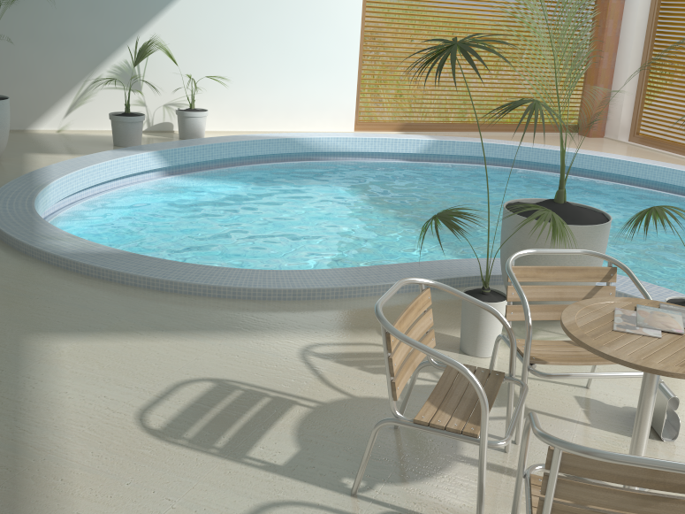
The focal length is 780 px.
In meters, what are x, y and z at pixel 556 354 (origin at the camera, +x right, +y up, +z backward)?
(0.95, -0.43, -3.46)

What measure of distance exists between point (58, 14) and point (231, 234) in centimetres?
447

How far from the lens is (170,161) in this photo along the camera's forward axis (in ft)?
29.5

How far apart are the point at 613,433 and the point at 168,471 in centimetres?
196

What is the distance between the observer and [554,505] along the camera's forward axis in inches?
85.9

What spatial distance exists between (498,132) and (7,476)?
10588 millimetres

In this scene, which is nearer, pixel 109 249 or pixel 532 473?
pixel 532 473

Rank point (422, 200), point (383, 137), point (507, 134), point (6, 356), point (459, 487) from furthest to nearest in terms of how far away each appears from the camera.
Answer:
point (507, 134) → point (383, 137) → point (422, 200) → point (6, 356) → point (459, 487)

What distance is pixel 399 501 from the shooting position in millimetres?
2978

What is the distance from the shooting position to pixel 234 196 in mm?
8381

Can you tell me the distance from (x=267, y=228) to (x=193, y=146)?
7.98ft

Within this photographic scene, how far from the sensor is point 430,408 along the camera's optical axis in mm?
2927

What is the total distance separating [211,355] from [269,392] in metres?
0.49

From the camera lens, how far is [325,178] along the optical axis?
9559 millimetres

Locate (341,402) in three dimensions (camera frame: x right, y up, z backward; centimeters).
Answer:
(0, -67, -368)

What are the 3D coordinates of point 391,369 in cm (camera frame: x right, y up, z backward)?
(17, -40, -280)

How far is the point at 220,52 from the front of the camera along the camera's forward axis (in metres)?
10.4

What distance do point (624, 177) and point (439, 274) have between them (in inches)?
241

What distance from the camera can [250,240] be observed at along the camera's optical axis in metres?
6.92

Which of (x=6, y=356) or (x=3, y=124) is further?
(x=3, y=124)

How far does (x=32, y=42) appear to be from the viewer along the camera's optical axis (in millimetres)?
9551

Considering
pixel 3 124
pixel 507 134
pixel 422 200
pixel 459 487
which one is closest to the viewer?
pixel 459 487

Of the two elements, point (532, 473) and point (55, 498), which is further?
point (55, 498)
